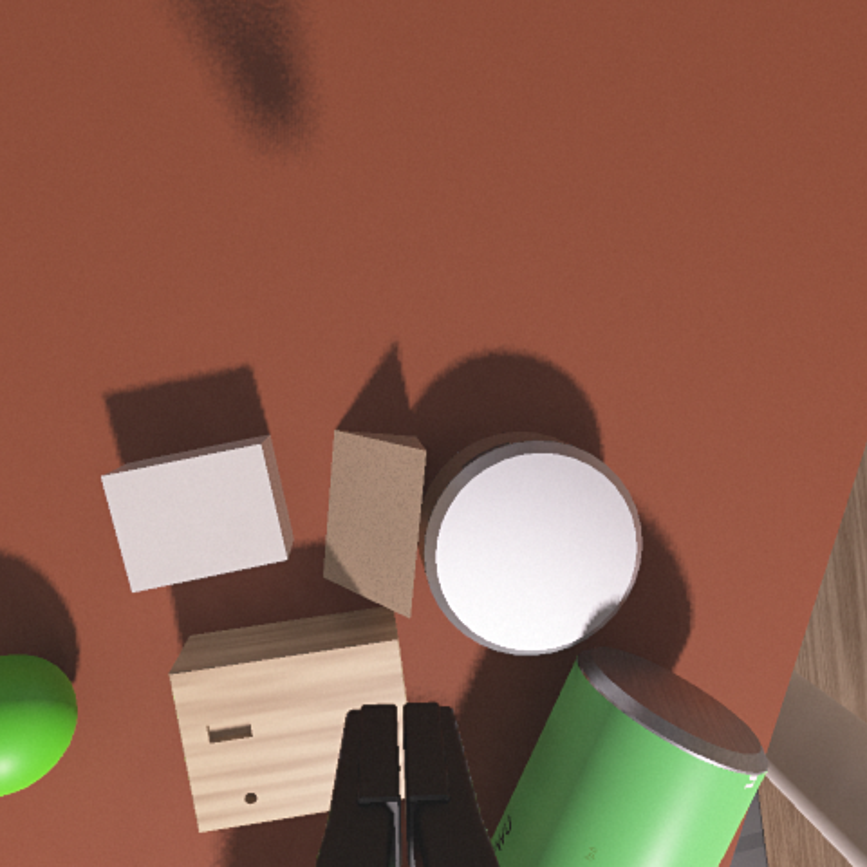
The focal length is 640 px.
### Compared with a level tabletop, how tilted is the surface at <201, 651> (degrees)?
90°

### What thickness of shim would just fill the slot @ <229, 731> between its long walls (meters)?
0.008 metres

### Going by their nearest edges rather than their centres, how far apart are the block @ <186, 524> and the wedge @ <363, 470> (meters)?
0.013 metres

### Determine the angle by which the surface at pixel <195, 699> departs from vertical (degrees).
90°

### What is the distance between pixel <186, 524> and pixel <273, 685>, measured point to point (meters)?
0.070 metres

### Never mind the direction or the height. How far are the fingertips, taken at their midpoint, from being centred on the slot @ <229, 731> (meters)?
0.091 metres

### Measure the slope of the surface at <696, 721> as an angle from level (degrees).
90°

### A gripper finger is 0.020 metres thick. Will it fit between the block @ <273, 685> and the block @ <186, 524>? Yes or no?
yes

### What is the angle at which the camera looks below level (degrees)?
80°

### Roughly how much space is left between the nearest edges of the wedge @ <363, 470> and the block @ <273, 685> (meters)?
0.011 metres

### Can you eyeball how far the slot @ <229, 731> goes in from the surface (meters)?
0.003 metres

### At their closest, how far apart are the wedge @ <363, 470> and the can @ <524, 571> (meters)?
0.004 metres

